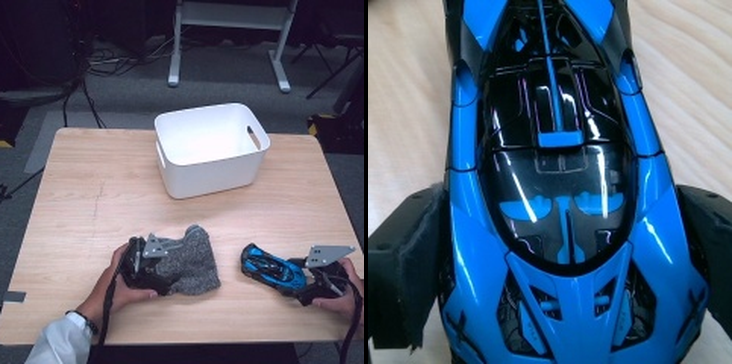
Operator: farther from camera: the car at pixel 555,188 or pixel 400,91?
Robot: pixel 400,91
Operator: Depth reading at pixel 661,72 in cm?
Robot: 14.4
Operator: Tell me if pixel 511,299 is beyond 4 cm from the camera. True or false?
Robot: True.
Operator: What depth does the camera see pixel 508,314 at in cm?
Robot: 6.9
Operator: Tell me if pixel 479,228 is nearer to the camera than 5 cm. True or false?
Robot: False.
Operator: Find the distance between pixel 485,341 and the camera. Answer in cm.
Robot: 6.7
